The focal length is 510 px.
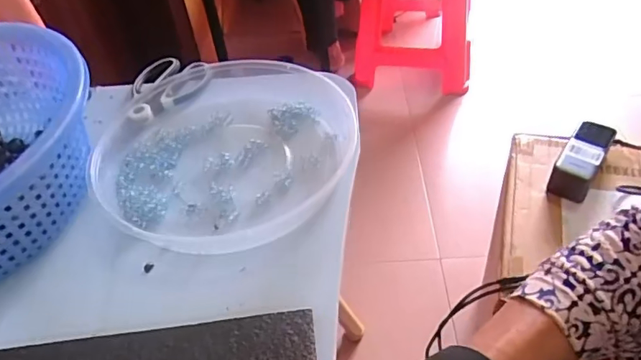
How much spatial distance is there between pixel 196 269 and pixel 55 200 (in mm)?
124

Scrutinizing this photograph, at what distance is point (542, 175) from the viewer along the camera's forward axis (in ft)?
2.56

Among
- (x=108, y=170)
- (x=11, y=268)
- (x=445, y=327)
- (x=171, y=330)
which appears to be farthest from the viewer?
(x=445, y=327)

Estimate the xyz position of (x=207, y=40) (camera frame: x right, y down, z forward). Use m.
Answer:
(-0.453, -0.558, 2.012)

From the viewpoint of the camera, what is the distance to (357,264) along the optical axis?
1.22 metres

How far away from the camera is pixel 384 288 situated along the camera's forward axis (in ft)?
3.83

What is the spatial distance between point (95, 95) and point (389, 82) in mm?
1399

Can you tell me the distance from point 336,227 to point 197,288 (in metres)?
0.12

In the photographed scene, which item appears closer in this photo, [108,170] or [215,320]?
[215,320]

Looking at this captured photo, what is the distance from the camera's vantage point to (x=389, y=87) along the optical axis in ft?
6.08

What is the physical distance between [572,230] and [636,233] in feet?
1.25

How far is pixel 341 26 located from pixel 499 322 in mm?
2069

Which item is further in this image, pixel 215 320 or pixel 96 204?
pixel 96 204

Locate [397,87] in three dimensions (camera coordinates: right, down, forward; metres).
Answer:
(0.278, -0.338, 1.837)

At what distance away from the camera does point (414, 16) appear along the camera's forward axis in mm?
2335

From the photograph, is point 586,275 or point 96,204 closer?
point 586,275

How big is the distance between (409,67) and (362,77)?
0.17m

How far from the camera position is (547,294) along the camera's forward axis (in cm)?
32.0

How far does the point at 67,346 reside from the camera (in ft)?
1.15

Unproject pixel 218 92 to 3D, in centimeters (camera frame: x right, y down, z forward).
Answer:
(-11.3, -9.8, 56.0)

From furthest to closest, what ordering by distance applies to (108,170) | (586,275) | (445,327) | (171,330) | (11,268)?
(445,327) > (108,170) > (11,268) > (171,330) > (586,275)

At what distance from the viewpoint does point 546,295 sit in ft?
1.05

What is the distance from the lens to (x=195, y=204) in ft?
1.45
